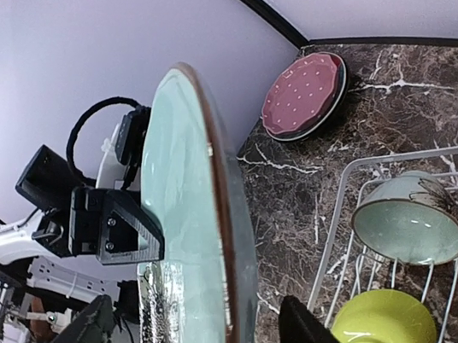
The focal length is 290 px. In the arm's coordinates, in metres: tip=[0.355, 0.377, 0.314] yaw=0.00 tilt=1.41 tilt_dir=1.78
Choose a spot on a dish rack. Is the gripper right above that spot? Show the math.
Dish rack: at (352, 270)
Going straight down, the gripper lands at: (390, 338)
Offset right in the image: about -0.056 m
Offset up in the image: about 0.124 m
Image right, in the arm's axes = (cos(yaw), sin(yaw)) = (cos(0.00), sin(0.00)) = (1.000, 0.000)
Image up, in the arm's axes = (-sin(yaw), cos(yaw)) = (0.000, 1.000)
Move = offset right * image right + offset up * image up = -0.056 * (1.000, 0.000) + 0.124 * (0.000, 1.000) = (-0.056, 0.124) m
Target = tip + move = (0.355, 0.377) + (-0.056, 0.124) = (0.299, 0.501) m
Length of the move = sqrt((-0.056)^2 + 0.124^2) = 0.136 m
Lined up (within 0.02 m)? 0.136 >= 0.02, so no
